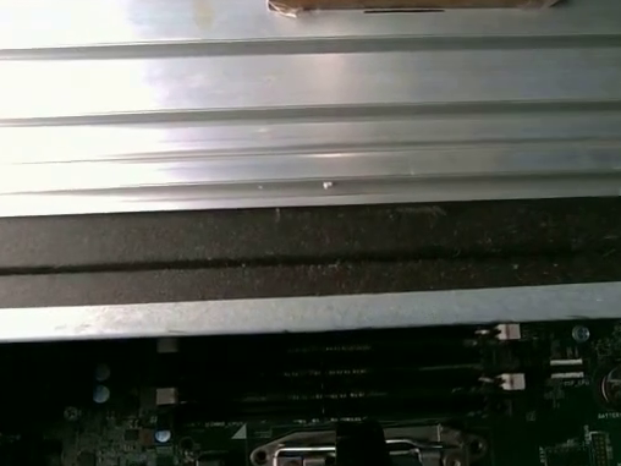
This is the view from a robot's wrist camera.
The spot at pixel x=527, y=105 sits deeper in the scene than the spot at pixel x=428, y=411, by 5.0 cm.
The spot at pixel x=122, y=417 sits deeper in the scene than the spot at pixel x=533, y=223, by 13.8 cm.
The spot at pixel x=382, y=94 sits deeper in the scene than the spot at pixel x=293, y=453, by 5.5 cm.
The distance from the camera to the spot at pixel x=230, y=69 is 26.2 cm.
Going straight from the spot at pixel x=428, y=411 to the spot at pixel x=533, y=223 covers 15.8 cm.
